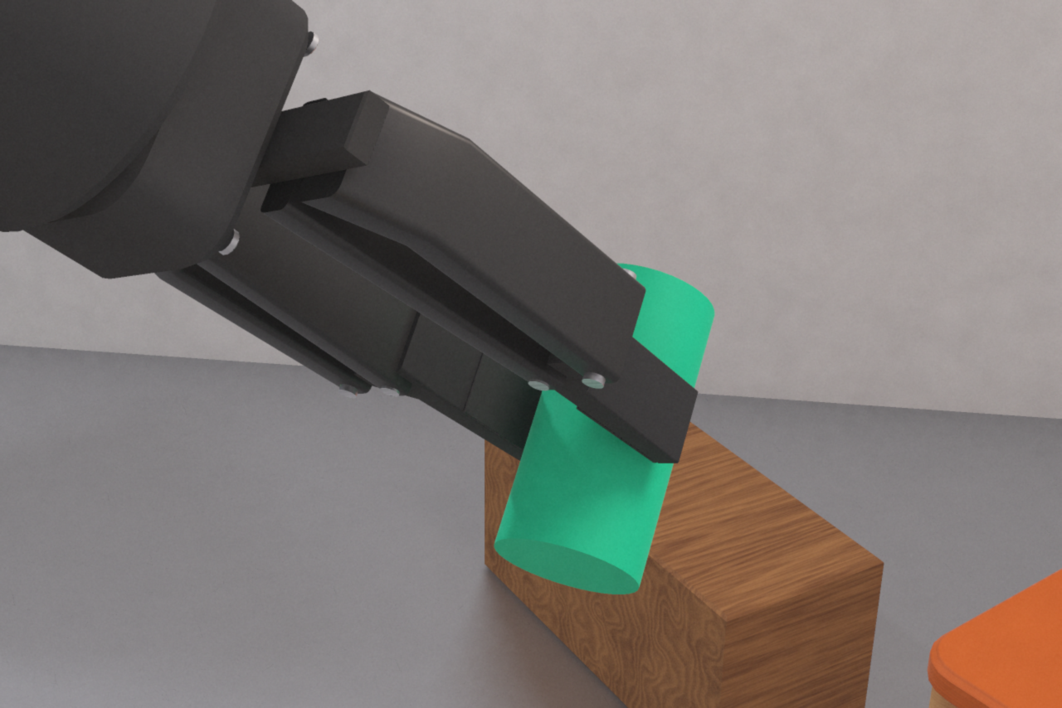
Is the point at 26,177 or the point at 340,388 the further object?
the point at 340,388

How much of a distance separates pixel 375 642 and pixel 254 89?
5.884 feet

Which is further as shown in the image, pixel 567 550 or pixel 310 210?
pixel 567 550

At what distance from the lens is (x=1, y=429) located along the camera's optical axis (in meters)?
2.491

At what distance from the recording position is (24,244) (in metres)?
2.655

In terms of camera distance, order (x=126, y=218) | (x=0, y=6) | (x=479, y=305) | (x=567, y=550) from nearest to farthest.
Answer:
(x=0, y=6) → (x=126, y=218) → (x=479, y=305) → (x=567, y=550)

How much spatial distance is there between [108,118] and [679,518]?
162.6 cm

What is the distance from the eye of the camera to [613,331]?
12.84 inches

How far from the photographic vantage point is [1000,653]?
1.278 metres

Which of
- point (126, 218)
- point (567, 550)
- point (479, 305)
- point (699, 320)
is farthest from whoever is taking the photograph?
point (699, 320)

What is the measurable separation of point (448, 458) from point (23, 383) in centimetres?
72.9

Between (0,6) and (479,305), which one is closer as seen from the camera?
(0,6)

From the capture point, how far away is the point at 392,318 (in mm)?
366

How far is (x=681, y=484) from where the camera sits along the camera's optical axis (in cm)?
192.0

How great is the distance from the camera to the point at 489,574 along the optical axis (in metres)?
2.164

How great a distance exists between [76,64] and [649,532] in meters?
0.175

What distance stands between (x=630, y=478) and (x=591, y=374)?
0.163 ft

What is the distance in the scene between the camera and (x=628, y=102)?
2.417 meters

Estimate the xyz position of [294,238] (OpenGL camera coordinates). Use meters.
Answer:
(-0.050, 0.024, -0.344)

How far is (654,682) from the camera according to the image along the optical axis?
1850 mm

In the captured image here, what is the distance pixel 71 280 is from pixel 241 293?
243.6 centimetres

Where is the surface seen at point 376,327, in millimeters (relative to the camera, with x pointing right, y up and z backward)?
(-34, 6, -362)

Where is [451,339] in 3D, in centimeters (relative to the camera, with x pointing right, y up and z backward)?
(-1.8, 0.3, -37.8)
